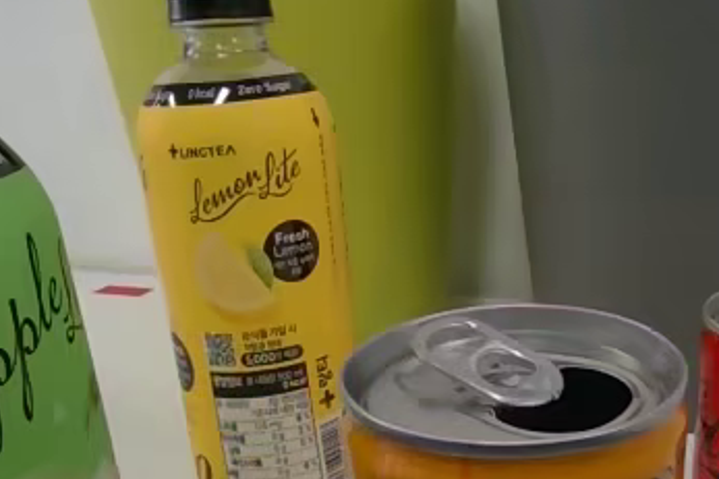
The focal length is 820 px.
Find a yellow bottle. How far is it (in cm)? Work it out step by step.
Location: (241, 181)
Edge pixels: (158, 264), (344, 245)
Apparent span = sqrt((344 - 158)^2 + (264 - 245)^2) = 187 px
Real span: about 6.0 cm
Depth = focal length * real span / apparent span = 820 * 6.0 / 187 = 26.3 cm
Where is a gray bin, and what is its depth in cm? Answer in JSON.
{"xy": [676, 90], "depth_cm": 31.4}
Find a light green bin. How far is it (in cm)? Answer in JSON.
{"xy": [376, 21], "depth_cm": 37.6}
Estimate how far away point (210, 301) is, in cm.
25.7
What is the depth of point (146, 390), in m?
0.443
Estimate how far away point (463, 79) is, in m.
0.511
